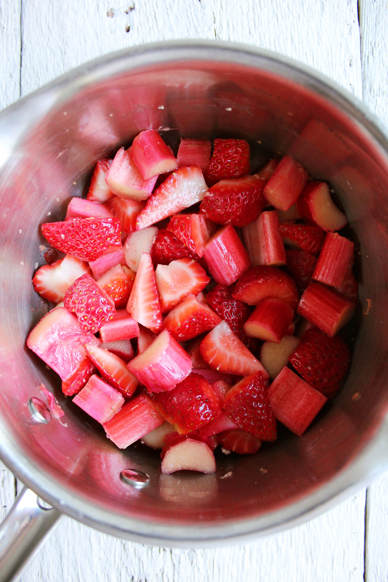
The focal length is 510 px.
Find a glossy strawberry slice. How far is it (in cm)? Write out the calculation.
Location: (84, 236)
Edge pixels: (43, 235), (120, 237)
Size in pixels = √((120 − 43)² + (237 − 235)²) = 77 px
Actual size ≈ 3.4 cm
Distance = focal length × actual size / size in pixels = 510 × 3.4 / 77 = 22.5 cm
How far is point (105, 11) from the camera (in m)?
0.251
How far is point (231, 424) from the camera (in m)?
0.229
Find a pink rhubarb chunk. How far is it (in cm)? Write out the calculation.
Location: (162, 364)
Edge pixels: (139, 381), (182, 348)
Size in pixels = √((182 − 139)² + (381 − 348)²) = 54 px
Actual size ≈ 2.3 cm
Distance = focal length × actual size / size in pixels = 510 × 2.3 / 54 = 21.7 cm
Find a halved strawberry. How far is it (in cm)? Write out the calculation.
Location: (145, 297)
Edge pixels: (142, 253), (149, 329)
Size in pixels = √((149 − 142)² + (329 − 253)²) = 76 px
Actual size ≈ 3.4 cm
Distance = focal length × actual size / size in pixels = 510 × 3.4 / 76 = 22.8 cm
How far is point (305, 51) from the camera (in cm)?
25.0
